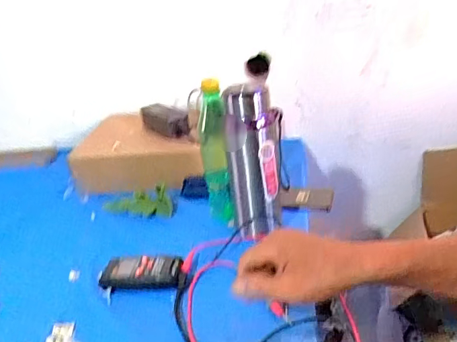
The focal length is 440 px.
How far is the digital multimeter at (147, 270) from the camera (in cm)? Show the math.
Edges: (98, 276), (185, 275)
Actual size ≈ 12.5 cm
Size in pixels = √((185 − 98)² + (276 − 275)²) = 87 px
Depth = focal length × actual size / size in pixels = 440 × 12.5 / 87 = 63.2 cm
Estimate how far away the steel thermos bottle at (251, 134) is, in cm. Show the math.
Edges: (248, 59), (260, 237)
Actual size ≈ 26.8 cm
Size in pixels = √((260 − 248)² + (237 − 59)²) = 178 px
Depth = focal length × actual size / size in pixels = 440 × 26.8 / 178 = 66.2 cm
